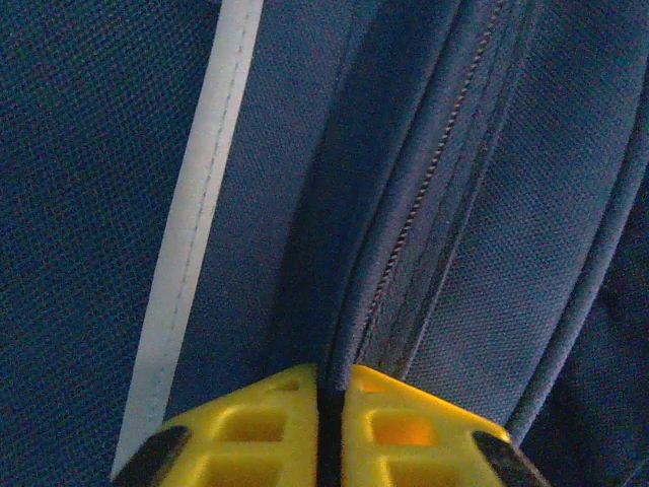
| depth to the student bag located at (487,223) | 9.8 cm |
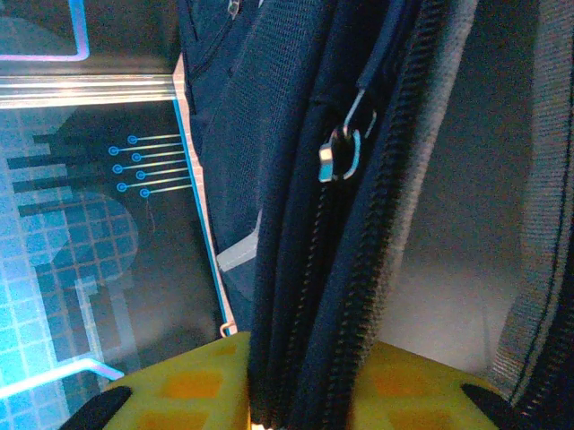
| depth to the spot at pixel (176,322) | 70.9 cm |
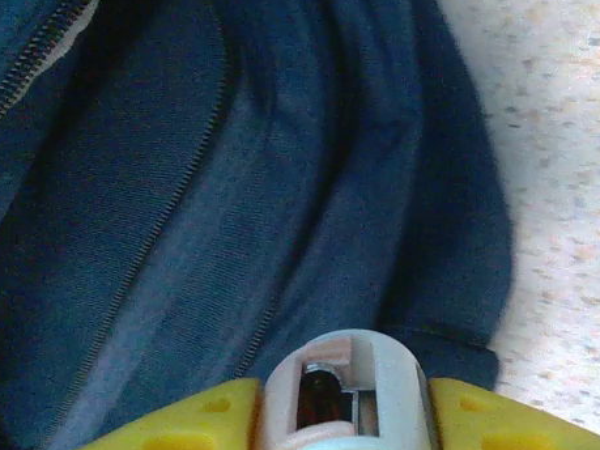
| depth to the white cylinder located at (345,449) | 6.4 cm |
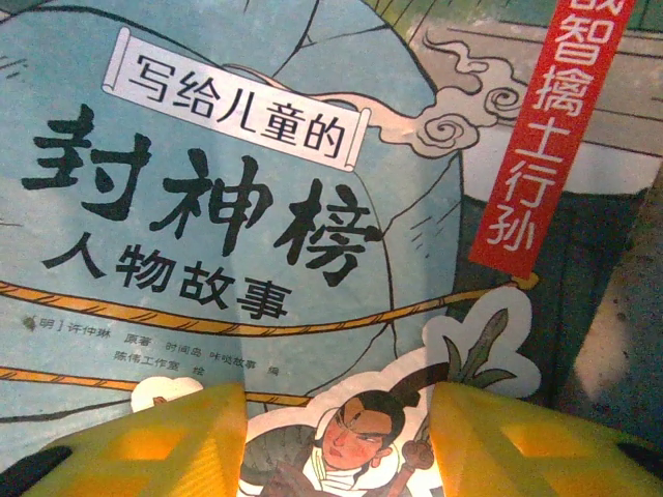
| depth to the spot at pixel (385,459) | 9.3 cm |
